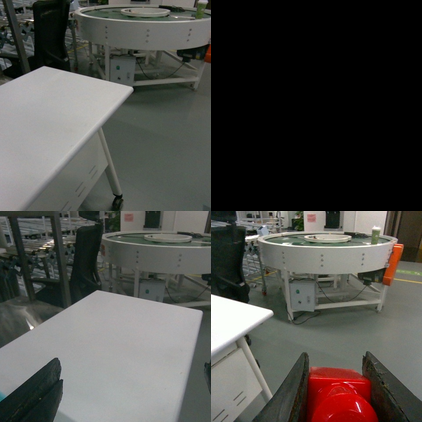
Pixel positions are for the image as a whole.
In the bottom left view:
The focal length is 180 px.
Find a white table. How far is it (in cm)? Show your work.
Position in the image: (120, 342)
Endpoints: (9, 343), (188, 378)
Span in the image = √((188 − 9)² + (378 − 343)²) = 182 px
True span ≈ 49.5 cm
Depth = focal length × true span ÷ span in the image = 180 × 49.5 ÷ 182 = 49.0 cm
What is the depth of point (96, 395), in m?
0.38
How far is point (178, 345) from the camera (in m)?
0.52
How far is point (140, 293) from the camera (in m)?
1.85
